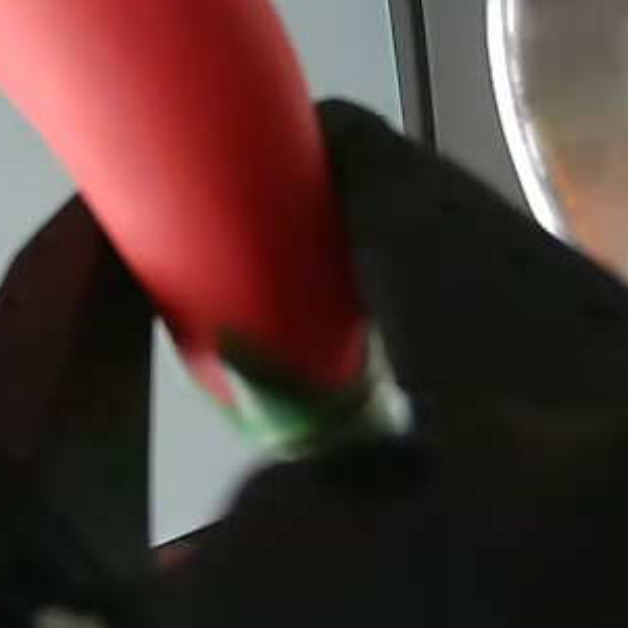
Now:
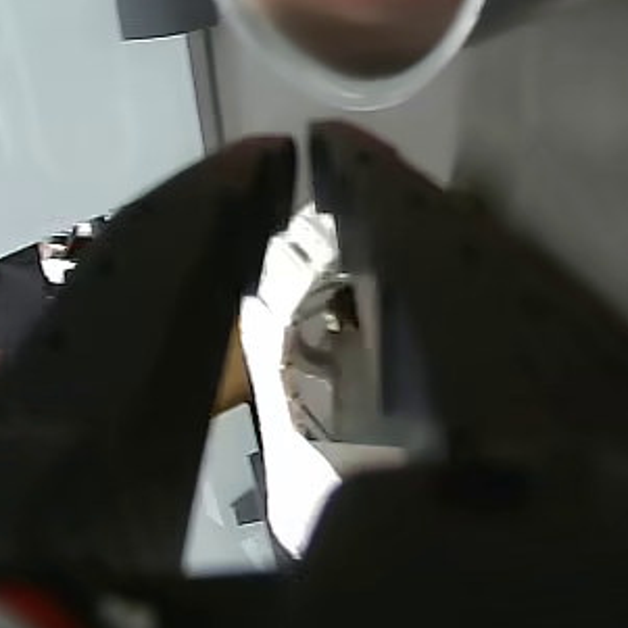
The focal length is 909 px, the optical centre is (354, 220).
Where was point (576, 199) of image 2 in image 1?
out of view
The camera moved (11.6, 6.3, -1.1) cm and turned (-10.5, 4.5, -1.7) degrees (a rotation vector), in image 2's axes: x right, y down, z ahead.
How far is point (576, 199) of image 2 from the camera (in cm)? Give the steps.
Match in image 1: out of view, so can't triangulate
Estimated depth ≈ 35.5 cm
